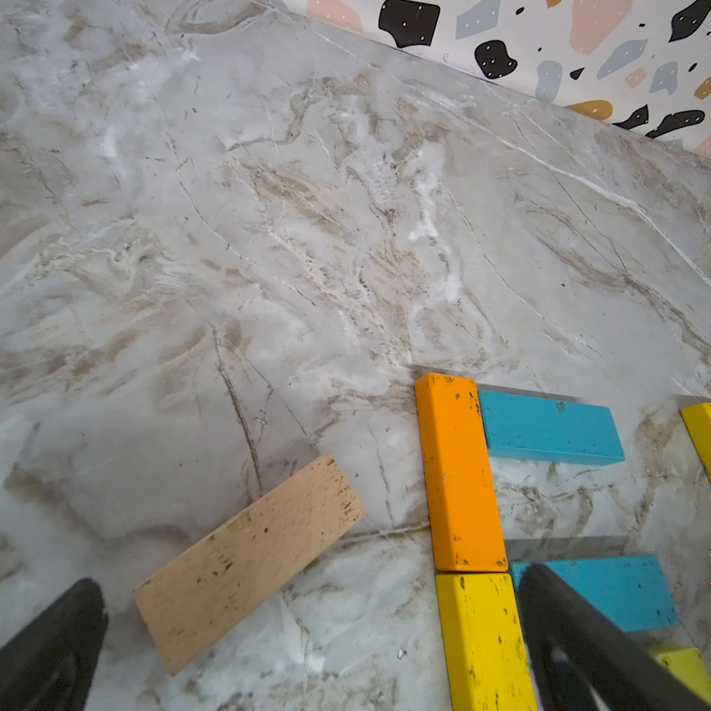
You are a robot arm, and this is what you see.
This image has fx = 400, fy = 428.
The distance from the fingertips to the orange plank seen at x=467, y=534 is 11.2 cm.
To bring the tool in line with the plain plank seen at x=202, y=593, nudge it left.
The remaining forward travel before the fingers are even with the plain plank seen at x=202, y=593 is 3.0 cm.
